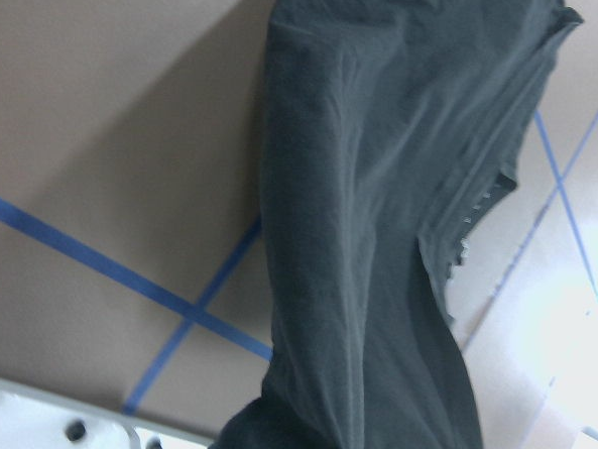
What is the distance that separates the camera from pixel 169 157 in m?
0.290

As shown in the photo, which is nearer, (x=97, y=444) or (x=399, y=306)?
(x=97, y=444)

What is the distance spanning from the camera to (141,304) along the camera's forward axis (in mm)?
296

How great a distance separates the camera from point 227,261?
0.328m

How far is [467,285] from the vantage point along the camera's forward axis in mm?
542

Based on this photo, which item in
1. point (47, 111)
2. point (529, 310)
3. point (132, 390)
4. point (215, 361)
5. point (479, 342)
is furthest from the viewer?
point (529, 310)

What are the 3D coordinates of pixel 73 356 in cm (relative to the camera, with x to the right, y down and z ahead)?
(-13.2, 7.7, 27.7)

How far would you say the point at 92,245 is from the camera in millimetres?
271

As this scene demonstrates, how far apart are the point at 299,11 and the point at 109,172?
0.148 metres

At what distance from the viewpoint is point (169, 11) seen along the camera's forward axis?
0.908ft

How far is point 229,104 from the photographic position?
0.307m

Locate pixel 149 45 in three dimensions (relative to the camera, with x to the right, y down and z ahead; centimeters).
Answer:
(-8.7, -10.4, 27.6)

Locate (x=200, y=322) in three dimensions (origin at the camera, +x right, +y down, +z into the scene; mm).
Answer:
(-68, 68, 326)

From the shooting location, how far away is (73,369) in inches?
10.95

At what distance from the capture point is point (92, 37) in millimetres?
257

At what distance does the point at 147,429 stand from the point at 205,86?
0.221 m

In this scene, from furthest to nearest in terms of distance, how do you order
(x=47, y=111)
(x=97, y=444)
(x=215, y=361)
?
(x=215, y=361) > (x=97, y=444) > (x=47, y=111)

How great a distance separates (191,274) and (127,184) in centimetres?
7.3

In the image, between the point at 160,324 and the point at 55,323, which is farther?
the point at 160,324

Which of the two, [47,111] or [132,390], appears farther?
[132,390]

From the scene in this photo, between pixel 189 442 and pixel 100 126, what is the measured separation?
0.214m

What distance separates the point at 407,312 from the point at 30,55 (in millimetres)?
340
